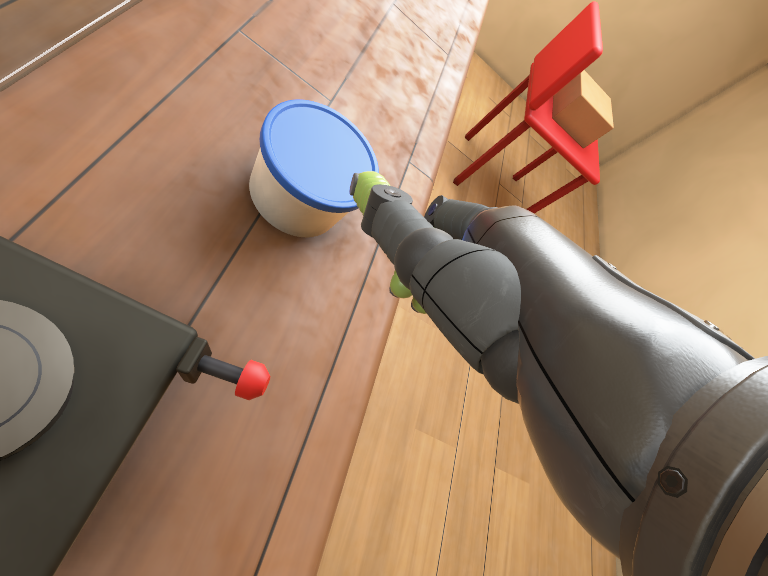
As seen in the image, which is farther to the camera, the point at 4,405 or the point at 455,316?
the point at 4,405

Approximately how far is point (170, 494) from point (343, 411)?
136 mm

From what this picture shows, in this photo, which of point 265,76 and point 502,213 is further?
point 265,76

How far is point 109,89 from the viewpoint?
1.061ft

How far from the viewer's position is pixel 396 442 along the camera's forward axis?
1181 millimetres

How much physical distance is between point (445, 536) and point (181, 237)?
1.21 meters

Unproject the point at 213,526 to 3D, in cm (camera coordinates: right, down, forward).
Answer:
(-11.3, 15.9, 25.7)

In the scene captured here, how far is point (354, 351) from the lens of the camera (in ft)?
1.19

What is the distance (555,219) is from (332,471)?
7.381 feet

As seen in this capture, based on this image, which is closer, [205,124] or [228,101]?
[205,124]

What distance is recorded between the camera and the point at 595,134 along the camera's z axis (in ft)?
5.06

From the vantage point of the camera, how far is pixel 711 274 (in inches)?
69.71

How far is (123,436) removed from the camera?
0.659 feet

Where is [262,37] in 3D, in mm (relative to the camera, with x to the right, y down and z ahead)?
(-139, -286, 441)

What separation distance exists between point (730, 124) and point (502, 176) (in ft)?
4.16

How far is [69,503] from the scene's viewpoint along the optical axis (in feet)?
0.60

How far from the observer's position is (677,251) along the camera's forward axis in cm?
196.9

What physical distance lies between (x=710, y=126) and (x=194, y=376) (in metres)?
2.94

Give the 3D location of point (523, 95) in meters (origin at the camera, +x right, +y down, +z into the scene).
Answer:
(0.927, -1.279, 2.567)

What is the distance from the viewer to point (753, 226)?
172.6cm

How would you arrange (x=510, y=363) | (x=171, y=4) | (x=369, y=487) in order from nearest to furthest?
(x=510, y=363) < (x=171, y=4) < (x=369, y=487)

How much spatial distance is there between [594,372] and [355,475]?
3.712ft

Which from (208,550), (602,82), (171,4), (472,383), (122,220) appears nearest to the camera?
(208,550)
